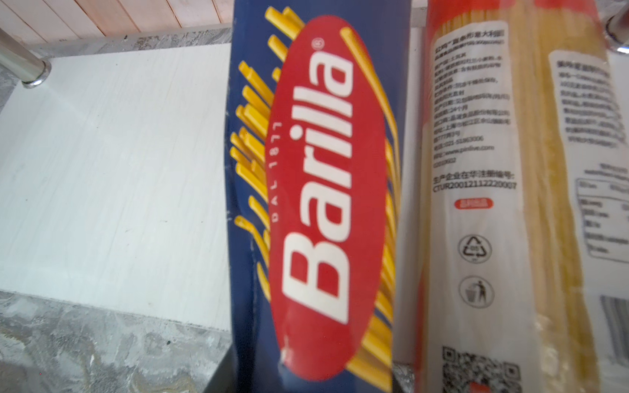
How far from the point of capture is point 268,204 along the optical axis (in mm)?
62

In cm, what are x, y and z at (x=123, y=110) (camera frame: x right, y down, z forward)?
(-15.6, -6.5, 19.2)

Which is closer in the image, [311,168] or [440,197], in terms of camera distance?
[311,168]

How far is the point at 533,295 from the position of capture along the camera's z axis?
0.307 ft

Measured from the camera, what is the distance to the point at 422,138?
152 millimetres

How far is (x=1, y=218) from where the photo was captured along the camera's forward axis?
0.170 metres

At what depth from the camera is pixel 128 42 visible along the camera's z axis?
1.063ft

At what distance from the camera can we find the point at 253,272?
6.0 centimetres

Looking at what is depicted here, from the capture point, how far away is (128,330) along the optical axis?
0.643ft

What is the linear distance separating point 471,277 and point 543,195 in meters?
0.042

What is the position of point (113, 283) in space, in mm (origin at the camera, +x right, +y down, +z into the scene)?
(-124, 51, 144)

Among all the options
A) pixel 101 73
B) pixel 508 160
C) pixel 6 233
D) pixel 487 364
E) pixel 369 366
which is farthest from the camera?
pixel 101 73

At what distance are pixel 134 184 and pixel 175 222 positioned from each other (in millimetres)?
47

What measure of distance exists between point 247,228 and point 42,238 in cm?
20.0

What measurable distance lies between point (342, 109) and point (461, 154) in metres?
0.080

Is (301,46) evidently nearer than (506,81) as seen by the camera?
Yes

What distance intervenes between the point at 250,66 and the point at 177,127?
5.23 inches

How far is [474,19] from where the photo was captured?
0.468 feet

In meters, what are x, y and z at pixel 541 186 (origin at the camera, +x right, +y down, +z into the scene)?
(0.090, -0.004, 0.107)

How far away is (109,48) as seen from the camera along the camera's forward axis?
0.327 meters

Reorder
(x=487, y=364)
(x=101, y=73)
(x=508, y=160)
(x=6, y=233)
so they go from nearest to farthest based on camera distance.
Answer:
(x=487, y=364) → (x=508, y=160) → (x=6, y=233) → (x=101, y=73)

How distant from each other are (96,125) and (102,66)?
6.4 centimetres

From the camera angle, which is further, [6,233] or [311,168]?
[6,233]
